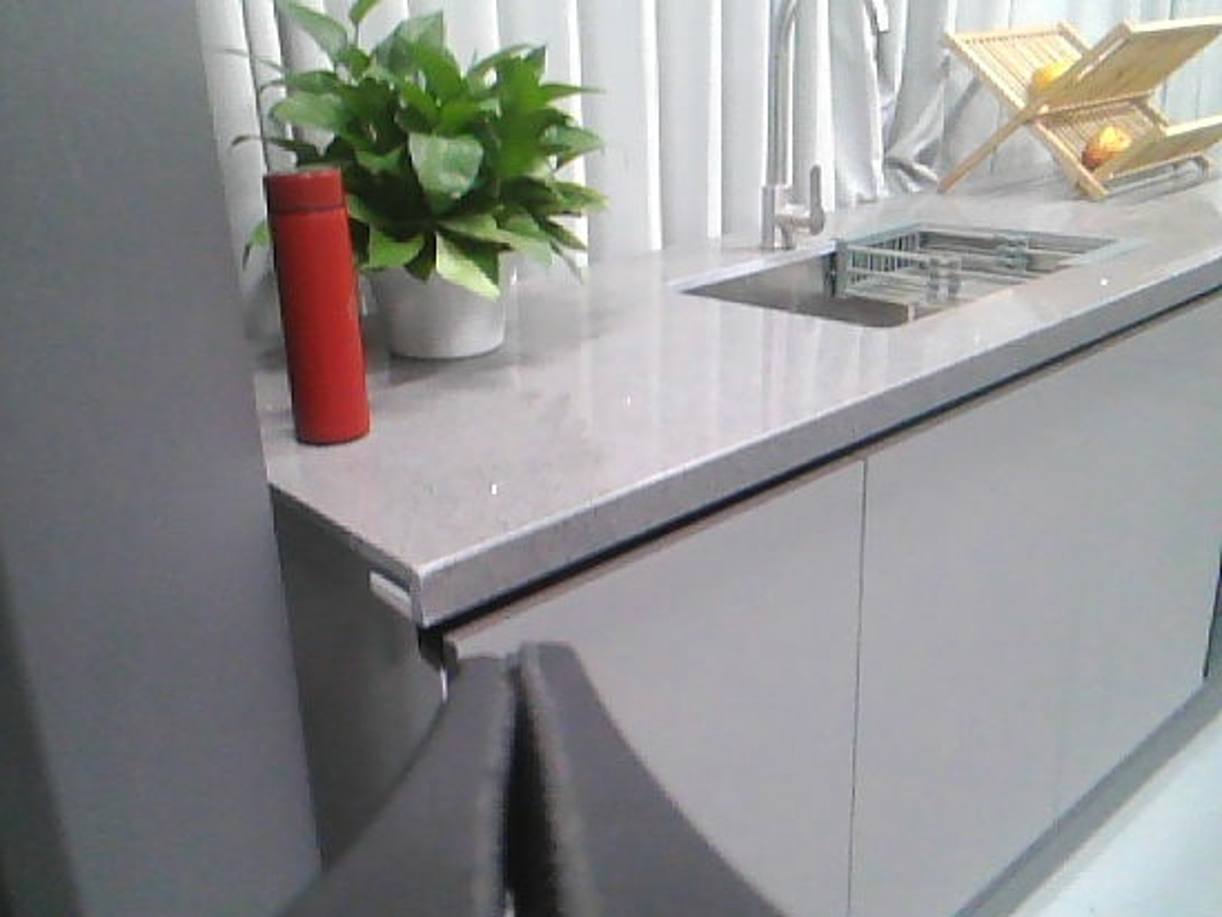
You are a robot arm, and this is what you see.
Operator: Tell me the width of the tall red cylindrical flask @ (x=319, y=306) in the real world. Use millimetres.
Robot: About 63 millimetres
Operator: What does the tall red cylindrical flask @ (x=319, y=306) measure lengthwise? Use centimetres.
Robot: About 23.6 centimetres
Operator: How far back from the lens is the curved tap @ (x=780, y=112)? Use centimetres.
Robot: About 174.2 centimetres
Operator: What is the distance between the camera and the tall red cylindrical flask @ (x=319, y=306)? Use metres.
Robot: About 0.913 metres
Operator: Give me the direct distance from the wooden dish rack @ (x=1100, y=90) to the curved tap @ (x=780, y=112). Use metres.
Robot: About 0.642 metres
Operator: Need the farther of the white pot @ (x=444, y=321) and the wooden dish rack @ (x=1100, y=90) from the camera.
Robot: The wooden dish rack
